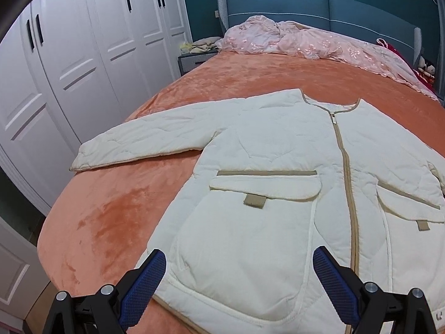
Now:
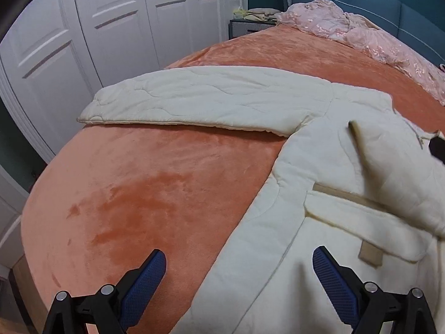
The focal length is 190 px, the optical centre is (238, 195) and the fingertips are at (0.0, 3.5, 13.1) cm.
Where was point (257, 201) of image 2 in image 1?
[182, 189]
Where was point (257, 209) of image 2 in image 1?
[181, 192]
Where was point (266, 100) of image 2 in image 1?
[191, 129]
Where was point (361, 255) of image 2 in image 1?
[246, 202]
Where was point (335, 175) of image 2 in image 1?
[232, 163]
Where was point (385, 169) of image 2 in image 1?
[274, 148]
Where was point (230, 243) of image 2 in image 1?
[166, 212]
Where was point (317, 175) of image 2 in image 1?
[219, 166]
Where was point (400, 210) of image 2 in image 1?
[288, 171]
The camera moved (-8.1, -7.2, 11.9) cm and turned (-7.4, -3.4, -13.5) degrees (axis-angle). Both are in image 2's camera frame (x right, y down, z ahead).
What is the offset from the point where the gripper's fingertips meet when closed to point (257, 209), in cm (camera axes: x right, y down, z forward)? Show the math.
Same point in image 1: (181, 192)
Lens distortion: small
Corrected for the turn = (181, 192) rotated by (7.4, 3.4, 13.5) degrees = (197, 156)
Shift in x = 197 - 257 = -60 px
Pixels from centre = 197 - 238 = -41 px
Depth = (focal length · move right - pixels from centre · move ahead) / shift = (190 · (-8.1) - (-41) · 11.9) / (-60) = (-1539 - (-487.9)) / (-60) = -1051.1 / (-60) = 17.5 cm
Right of the camera = (x - centre x) · depth / focal length = (257 - 238) · 17.5 / 190 = 1.8 cm
Down from the camera = (y - centre y) · depth / focal length = (209 - 195) · 17.5 / 190 = 1.3 cm
Offset = (right, down, depth) - fingertips = (1.8, 1.3, 17.5) - (0.0, 3.5, 13.1) = (1.8, -2.2, 4.4) cm
If I closed now, would that point be between the fingertips? no
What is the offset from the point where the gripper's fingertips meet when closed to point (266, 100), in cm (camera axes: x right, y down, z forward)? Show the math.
Same point in image 1: (191, 129)
Lens distortion: too large to triangulate
Depth by eye ≈ 25.8 cm
Right of the camera ≈ 4.2 cm
Down from the camera ≈ -14.3 cm
Offset = (right, down, depth) - fingertips = (4.2, -14.3, 25.8) - (0.0, 3.5, 13.1) = (4.2, -17.8, 12.7) cm
If I closed now, would that point be between the fingertips? no
